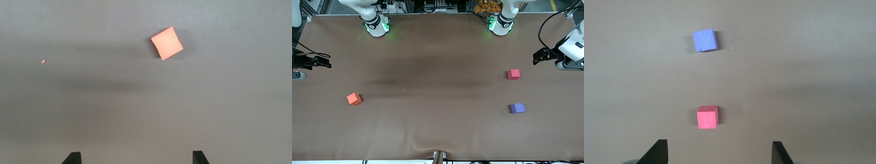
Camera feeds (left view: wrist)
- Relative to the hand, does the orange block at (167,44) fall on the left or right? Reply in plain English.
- To bring the tool in line with the orange block at (167,44), nudge it right.
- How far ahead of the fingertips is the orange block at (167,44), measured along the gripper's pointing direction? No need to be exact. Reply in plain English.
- Along the gripper's pointing direction, the orange block at (167,44) lies ahead of the fingertips by 35 centimeters.
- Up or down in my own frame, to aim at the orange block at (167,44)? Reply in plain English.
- Judging by the wrist camera, the tool tip reaches alignment with the orange block at (167,44) by moving up.
